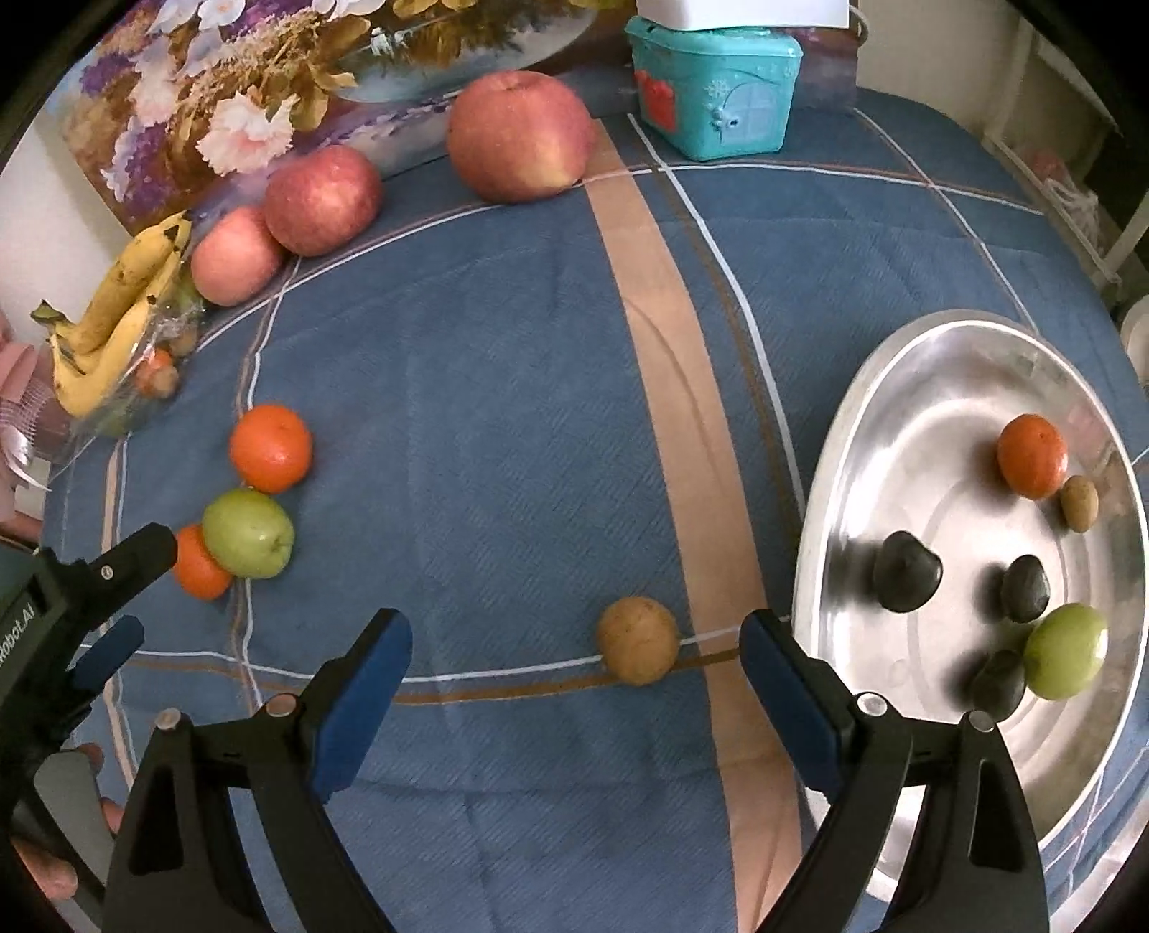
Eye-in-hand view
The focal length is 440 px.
If the green fruit located at (248,533) were slid straight up to the top edge of the photo, would it still be in the left half?
Yes

To get the metal bowl located at (934,345) more centred, should the arm rotate the camera a bit left?
No

If the wrist rolled 180 degrees so the camera is upside down, would the small brown fruit located at (638,641) show up to the right or left of the green fruit located at (248,533)?
Left

